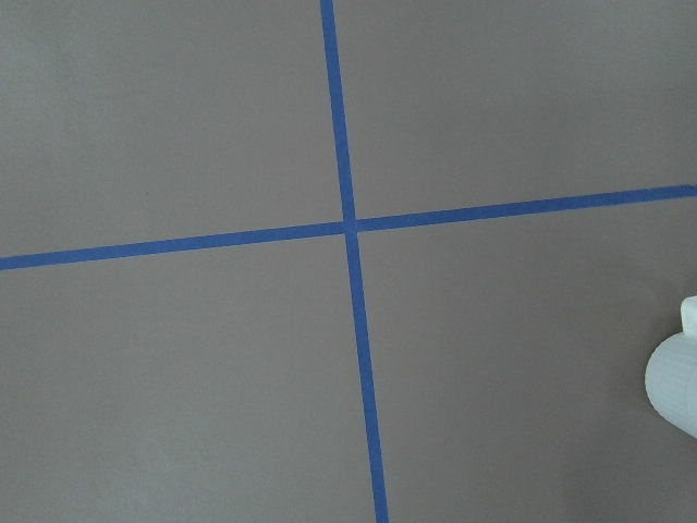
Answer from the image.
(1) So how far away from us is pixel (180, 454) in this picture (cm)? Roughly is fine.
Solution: About 41 centimetres.
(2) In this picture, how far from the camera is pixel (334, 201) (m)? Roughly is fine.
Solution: About 0.40 metres.
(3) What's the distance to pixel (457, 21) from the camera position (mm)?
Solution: About 394 millimetres.
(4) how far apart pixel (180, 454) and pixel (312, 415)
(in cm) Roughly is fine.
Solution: About 11 centimetres.
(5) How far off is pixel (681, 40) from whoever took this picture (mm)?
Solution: About 387 millimetres.
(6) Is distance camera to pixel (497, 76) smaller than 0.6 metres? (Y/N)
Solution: Y.
